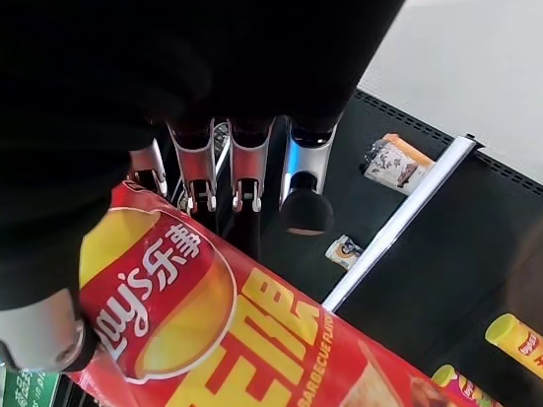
Query: Range to point (199, 215)?
Result: approximately 14.6 centimeters
Query: Point (465, 323) closer than 36 centimeters to the lens? Answer yes or no.
Result: no
Query: which of point (142, 136) and point (408, 305) does the camera see from farther away
Result: point (408, 305)
